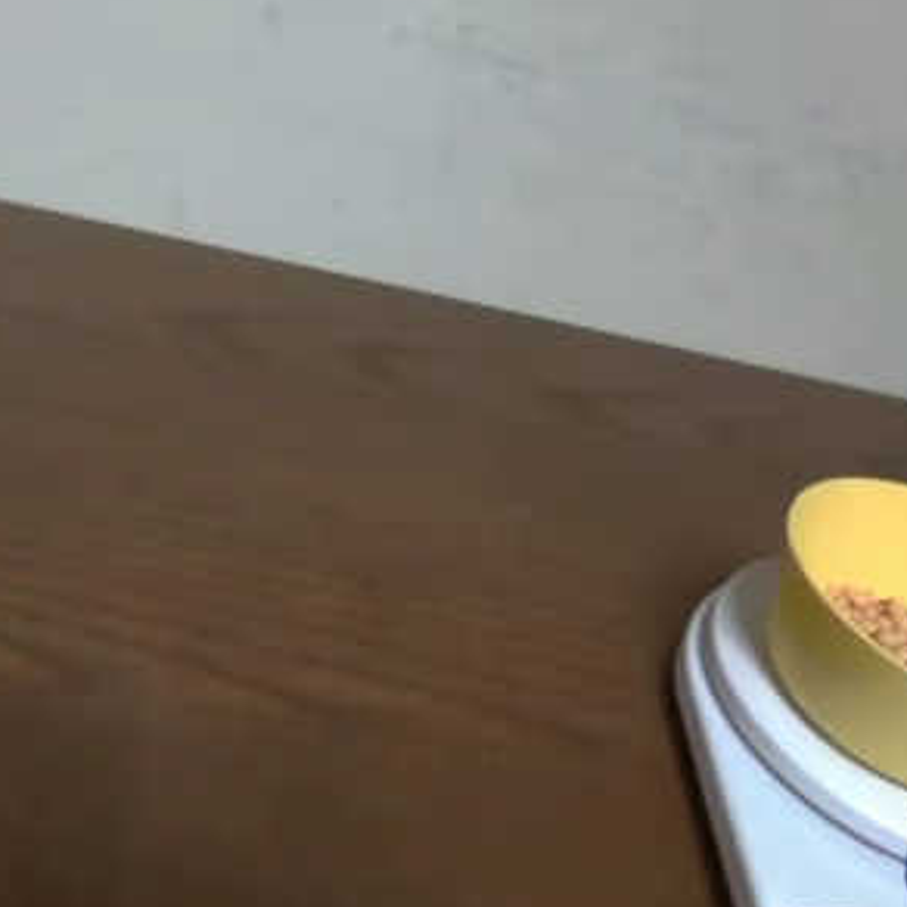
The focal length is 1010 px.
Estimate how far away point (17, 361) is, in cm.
44.0
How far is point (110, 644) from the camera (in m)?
0.319
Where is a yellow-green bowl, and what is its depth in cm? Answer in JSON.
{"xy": [889, 538], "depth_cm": 37.1}
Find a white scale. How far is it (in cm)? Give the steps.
Pixel: (815, 818)
Edges: (711, 824), (882, 777)
Apparent size = sqrt((882 - 711)^2 + (824 - 777)^2) = 177 px
Physical size: about 5.3 cm
Depth = focal length * physical size / apparent size = 1010 * 5.3 / 177 = 30.2 cm
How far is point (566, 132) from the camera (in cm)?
57.5
